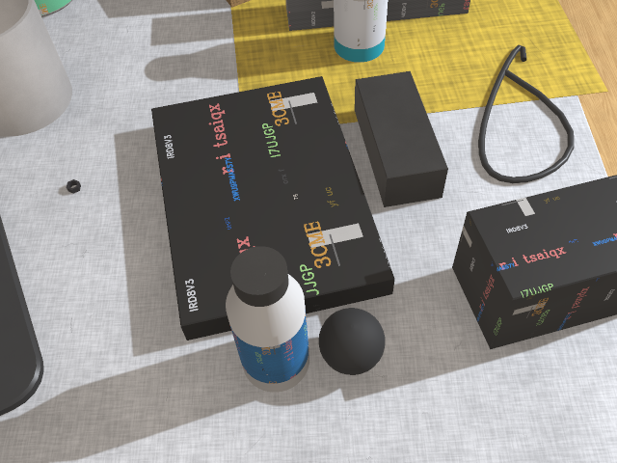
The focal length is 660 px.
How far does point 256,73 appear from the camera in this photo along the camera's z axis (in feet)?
1.983

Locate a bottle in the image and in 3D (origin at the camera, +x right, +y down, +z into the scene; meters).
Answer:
[268,319], at (-0.022, 0.048, 0.359)

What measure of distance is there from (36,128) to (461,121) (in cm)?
36.5

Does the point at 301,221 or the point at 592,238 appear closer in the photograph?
the point at 592,238

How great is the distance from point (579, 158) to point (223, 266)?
0.299 metres

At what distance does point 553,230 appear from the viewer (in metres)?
0.413

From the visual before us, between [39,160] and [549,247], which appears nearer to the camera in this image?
[549,247]

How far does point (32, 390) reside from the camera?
43.2cm

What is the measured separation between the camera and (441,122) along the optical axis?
56.3 centimetres

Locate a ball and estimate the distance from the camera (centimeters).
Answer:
[352, 340], 40.7 centimeters

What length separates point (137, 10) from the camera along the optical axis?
0.665m

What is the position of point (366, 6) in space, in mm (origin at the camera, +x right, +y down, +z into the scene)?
(49, -189, 558)

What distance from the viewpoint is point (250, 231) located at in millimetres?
477

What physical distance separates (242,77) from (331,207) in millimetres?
185

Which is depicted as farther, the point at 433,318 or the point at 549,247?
the point at 433,318

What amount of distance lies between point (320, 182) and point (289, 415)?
0.173 metres

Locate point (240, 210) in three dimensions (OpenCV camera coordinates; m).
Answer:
(-0.050, -0.015, 0.488)

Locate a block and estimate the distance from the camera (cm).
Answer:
[399, 139], 50.4 cm

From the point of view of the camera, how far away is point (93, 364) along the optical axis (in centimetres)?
44.9

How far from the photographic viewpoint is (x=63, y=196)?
532 mm
